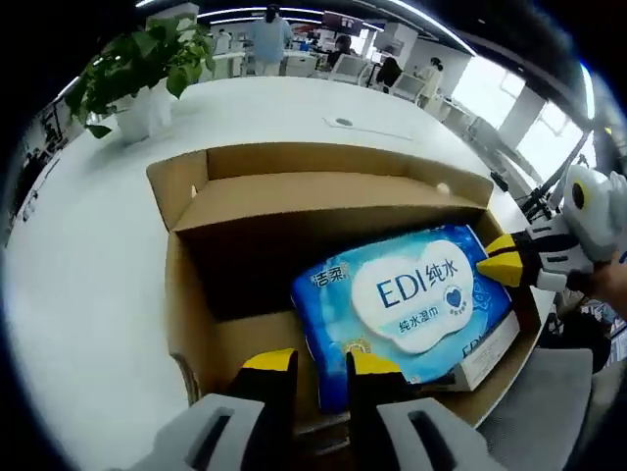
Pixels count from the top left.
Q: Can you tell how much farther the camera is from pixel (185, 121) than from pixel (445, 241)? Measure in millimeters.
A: around 158mm
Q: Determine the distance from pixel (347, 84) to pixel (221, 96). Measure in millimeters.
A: around 600mm
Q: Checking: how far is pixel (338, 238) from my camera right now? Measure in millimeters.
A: around 137mm
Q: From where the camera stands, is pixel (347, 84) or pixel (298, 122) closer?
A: pixel (298, 122)
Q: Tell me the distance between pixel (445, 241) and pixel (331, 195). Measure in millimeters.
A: around 106mm
